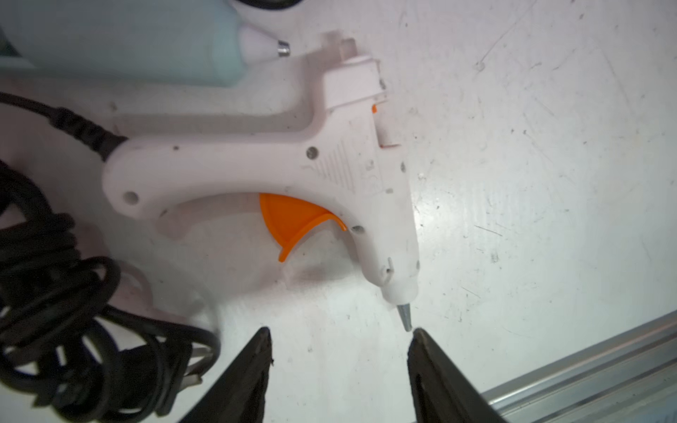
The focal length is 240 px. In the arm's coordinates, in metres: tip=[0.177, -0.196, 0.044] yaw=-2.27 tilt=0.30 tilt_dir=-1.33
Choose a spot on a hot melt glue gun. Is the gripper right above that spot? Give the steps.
Hot melt glue gun: pixel (328, 165)
Going straight down, the gripper lands at: (328, 290)
Offset right in the image: about -0.002 m
Offset up in the image: about 0.065 m
Image right, in the arm's axes = (cos(yaw), sin(yaw)) = (cos(-2.27), sin(-2.27)) = (-0.644, -0.765)
Image up, in the arm's axes = (-sin(yaw), cos(yaw)) = (0.765, -0.644)
Move = offset right * image right + offset up * image up = -0.002 * (-0.644, -0.765) + 0.065 * (0.765, -0.644) = (0.051, -0.040) m
New position = tip + move = (0.177, -0.196) + (0.051, -0.040) = (0.228, -0.236) m
Distance to move = sqrt(0.051^2 + (-0.040)^2) = 0.065 m
Lined up (within 0.02 m)? 0.065 >= 0.02, so no
